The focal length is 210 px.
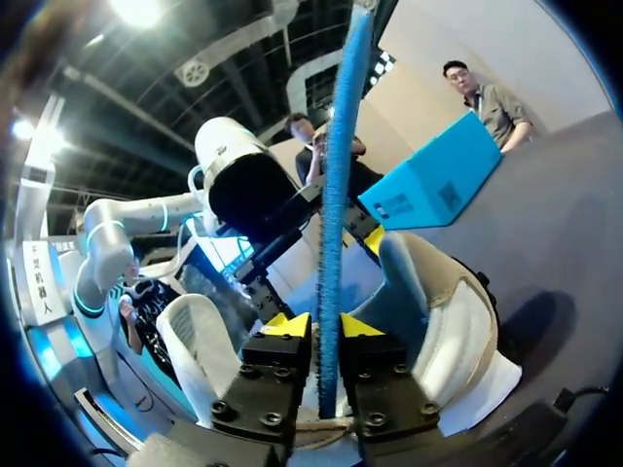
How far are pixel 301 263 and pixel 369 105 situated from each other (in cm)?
213.1

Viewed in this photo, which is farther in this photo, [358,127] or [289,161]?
[358,127]

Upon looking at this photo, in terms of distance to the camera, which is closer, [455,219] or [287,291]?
[455,219]

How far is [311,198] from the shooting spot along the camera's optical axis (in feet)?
0.596

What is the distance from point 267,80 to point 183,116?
78.02 inches

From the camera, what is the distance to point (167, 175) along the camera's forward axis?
3849 millimetres

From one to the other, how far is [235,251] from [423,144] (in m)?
2.383

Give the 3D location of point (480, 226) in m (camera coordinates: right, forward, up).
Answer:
(0.231, 0.243, 0.020)

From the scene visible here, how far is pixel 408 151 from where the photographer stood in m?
2.225

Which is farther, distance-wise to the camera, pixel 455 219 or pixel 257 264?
pixel 455 219

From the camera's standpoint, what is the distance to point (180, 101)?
250.1 centimetres

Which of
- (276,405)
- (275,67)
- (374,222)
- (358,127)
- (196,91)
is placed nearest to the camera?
(276,405)

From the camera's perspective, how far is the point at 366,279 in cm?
42.0

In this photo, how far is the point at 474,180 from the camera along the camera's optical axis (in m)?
0.333

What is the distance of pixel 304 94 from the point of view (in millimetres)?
4416

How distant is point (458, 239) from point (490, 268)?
11.0 centimetres

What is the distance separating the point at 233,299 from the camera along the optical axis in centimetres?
221.0

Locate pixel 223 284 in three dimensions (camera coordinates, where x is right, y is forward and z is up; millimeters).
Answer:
(-1227, 2209, -543)

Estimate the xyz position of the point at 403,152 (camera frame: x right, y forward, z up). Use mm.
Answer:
(949, 2216, 1062)

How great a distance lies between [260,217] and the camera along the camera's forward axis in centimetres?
18.3

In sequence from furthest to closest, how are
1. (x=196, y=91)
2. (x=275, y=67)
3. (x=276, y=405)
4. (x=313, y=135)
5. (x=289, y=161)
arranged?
(x=275, y=67) > (x=196, y=91) > (x=289, y=161) > (x=313, y=135) > (x=276, y=405)

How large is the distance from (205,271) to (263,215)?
97.61 inches

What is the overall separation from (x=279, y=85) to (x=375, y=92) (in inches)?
118.94
